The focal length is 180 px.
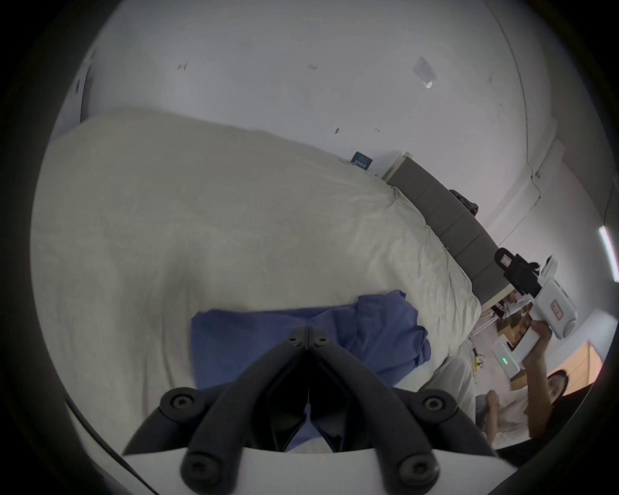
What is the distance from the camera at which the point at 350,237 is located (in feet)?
1.604

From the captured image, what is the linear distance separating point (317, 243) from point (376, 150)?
1172 millimetres

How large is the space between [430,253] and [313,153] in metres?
0.803

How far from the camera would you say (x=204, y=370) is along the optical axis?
0.152m

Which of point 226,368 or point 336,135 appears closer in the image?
point 226,368

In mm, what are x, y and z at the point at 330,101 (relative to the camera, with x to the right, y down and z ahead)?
(118, -854, 836)

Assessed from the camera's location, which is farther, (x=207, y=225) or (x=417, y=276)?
(x=417, y=276)

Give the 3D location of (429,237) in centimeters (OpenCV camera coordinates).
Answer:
(68.3, -6.2, 90.4)

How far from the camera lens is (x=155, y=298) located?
0.171 meters

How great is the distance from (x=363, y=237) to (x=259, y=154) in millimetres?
459

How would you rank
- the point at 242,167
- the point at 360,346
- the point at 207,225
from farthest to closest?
the point at 242,167, the point at 207,225, the point at 360,346

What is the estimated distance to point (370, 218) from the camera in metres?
0.645

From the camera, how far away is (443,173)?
156.7cm

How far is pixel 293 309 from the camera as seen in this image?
0.269 meters

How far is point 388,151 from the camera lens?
121.7 centimetres

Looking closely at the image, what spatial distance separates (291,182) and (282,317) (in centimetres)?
41.6

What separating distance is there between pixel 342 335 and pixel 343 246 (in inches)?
9.16

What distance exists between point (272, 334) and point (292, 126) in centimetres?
107.1

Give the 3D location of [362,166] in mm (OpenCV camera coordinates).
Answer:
(406, -627, 1278)

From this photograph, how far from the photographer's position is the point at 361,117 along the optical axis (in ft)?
3.150

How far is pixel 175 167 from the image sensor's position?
0.332 m

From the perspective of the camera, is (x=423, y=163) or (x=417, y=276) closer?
(x=417, y=276)

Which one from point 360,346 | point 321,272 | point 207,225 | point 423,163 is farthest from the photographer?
point 423,163
